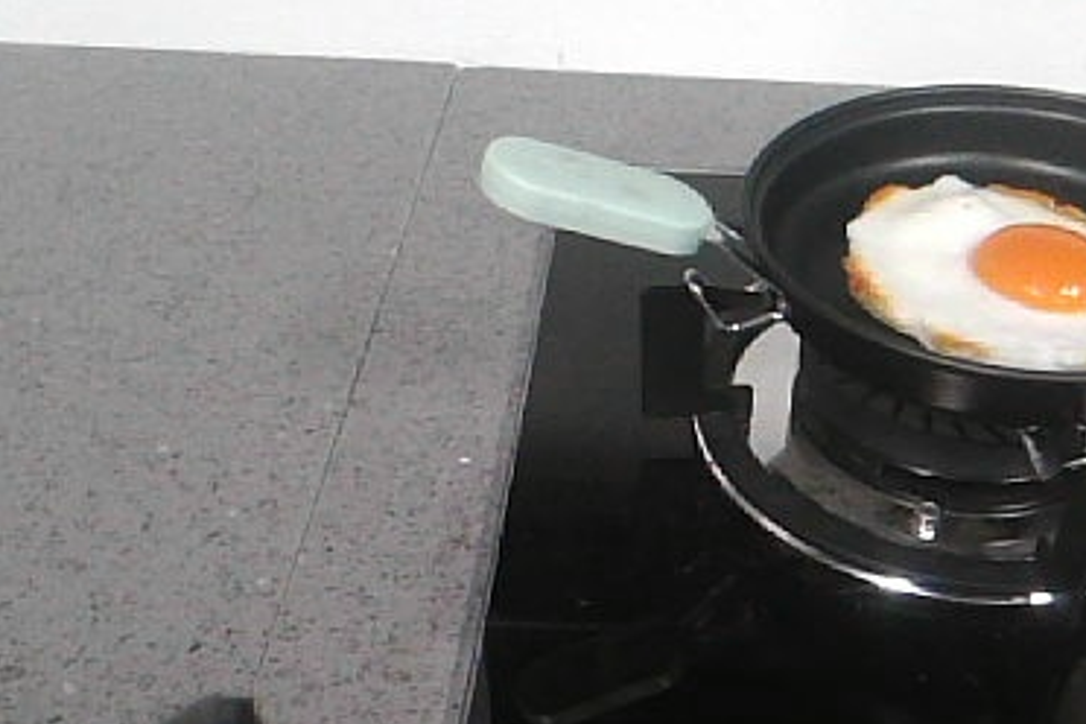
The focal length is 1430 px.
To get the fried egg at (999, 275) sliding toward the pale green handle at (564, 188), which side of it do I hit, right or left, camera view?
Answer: Right.
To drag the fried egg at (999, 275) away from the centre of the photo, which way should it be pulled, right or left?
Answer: Right.
